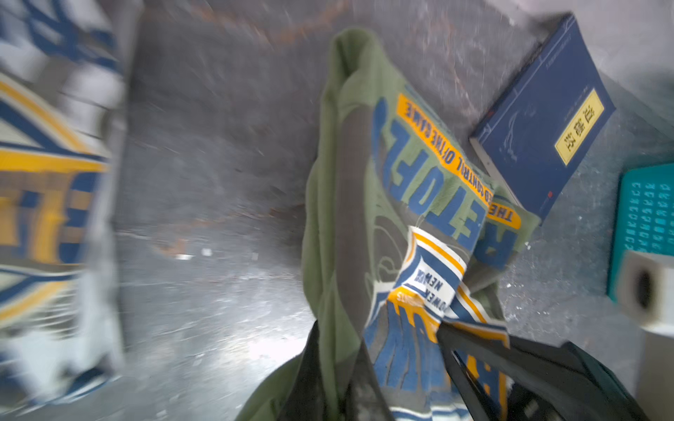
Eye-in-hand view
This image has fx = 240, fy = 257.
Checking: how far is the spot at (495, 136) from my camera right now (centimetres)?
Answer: 23.9
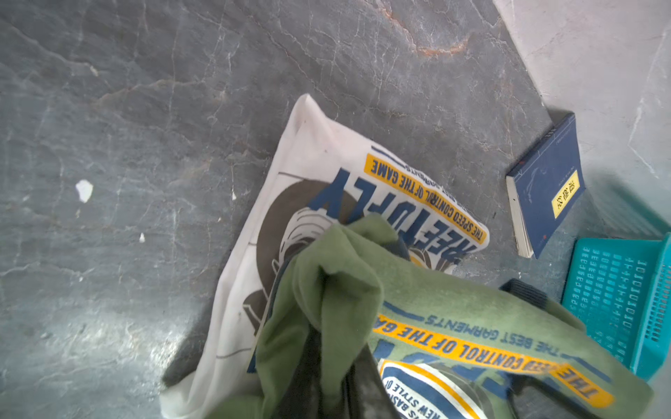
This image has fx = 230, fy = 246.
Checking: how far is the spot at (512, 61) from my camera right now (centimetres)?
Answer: 28.5
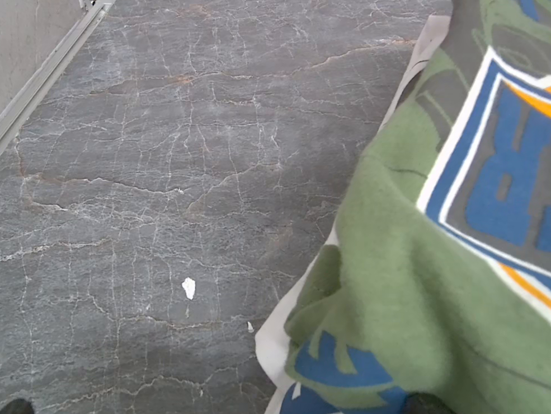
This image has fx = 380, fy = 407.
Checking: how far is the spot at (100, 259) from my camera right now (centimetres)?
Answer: 17.7
